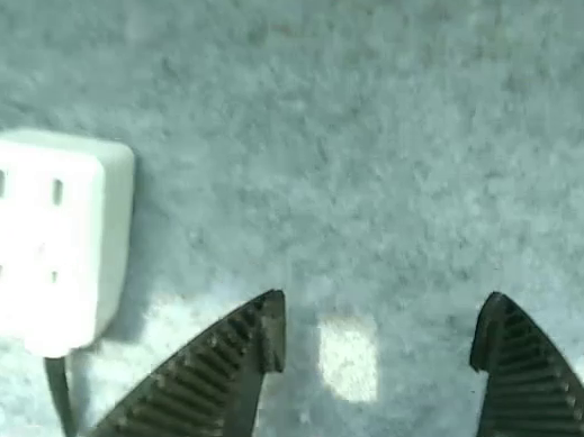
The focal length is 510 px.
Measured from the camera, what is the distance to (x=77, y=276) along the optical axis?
118mm

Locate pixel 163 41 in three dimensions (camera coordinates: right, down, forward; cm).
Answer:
(-3.1, -4.3, 12.3)

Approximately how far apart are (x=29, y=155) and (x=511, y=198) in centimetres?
11.4

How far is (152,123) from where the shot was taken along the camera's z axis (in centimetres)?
12.8

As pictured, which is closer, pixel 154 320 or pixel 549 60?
pixel 549 60

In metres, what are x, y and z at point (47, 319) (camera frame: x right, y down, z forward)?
(-0.056, 0.023, 0.121)

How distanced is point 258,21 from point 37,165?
0.193 feet

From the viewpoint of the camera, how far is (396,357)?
141 mm

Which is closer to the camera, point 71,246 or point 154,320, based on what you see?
point 71,246

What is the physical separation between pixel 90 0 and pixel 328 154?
0.066 metres

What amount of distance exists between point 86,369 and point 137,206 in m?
0.050

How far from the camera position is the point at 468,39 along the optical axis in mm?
120

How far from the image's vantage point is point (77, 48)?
0.125m

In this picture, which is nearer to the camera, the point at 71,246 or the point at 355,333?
the point at 71,246

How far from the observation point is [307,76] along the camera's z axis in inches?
4.87

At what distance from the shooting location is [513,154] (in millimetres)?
126

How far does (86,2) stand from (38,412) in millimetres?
112

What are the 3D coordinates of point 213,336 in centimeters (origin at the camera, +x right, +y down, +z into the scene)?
(-1.6, 2.4, 10.6)

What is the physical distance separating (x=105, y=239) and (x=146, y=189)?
0.017 meters

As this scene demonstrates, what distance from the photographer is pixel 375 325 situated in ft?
0.455

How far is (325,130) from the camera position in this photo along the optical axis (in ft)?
0.415
